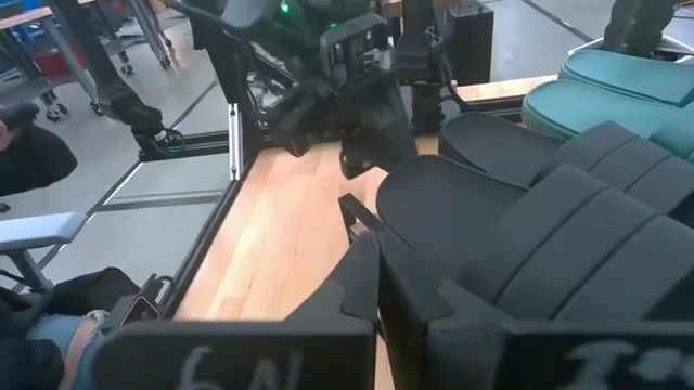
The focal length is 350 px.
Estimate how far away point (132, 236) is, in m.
2.07
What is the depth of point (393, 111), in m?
0.30
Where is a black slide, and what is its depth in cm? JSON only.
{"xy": [514, 153], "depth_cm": 29.0}
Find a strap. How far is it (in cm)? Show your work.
Position in the image: (557, 234)
Edge pixels: (516, 205), (587, 277)
Apparent size = sqrt((587 - 516)^2 + (277 - 205)^2) = 101 px
Real size: about 4.5 cm
Distance from the camera = focal length * real size / apparent size = 350 * 4.5 / 101 = 15.6 cm
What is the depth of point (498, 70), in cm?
290.1
